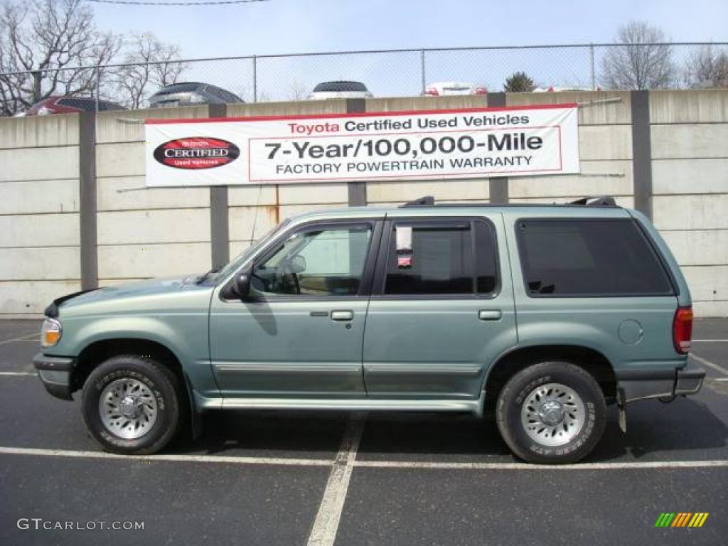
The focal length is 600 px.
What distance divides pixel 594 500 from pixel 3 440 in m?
4.58

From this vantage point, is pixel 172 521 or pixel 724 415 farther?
pixel 724 415

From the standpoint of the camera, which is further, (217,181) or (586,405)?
(217,181)

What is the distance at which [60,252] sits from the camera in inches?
500

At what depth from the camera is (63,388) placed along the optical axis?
4.49 meters

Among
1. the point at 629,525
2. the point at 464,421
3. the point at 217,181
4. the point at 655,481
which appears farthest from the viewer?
the point at 217,181

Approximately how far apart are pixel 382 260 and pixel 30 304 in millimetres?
11242

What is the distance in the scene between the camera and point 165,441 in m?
4.45

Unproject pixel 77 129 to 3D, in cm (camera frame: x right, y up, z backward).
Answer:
(-609, 307, -1270)

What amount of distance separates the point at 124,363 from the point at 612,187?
10478 mm

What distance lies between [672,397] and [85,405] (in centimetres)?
426

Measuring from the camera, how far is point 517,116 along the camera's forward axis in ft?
39.0

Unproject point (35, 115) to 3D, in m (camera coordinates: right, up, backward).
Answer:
(-7.23, 3.47, -13.15)

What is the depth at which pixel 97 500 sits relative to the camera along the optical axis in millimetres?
3721

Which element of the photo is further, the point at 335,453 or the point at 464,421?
the point at 464,421

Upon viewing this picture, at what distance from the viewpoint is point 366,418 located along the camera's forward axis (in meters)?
5.55

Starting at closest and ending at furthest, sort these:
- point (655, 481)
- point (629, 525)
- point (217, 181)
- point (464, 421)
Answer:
point (629, 525) < point (655, 481) < point (464, 421) < point (217, 181)

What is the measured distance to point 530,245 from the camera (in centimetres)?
435

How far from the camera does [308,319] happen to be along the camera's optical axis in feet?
14.0

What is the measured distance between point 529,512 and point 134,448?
9.33 feet

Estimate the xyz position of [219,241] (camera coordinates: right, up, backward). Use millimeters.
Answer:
(-3001, 656, -12375)

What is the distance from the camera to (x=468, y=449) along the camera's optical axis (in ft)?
15.3

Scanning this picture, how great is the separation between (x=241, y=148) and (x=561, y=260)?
9165mm
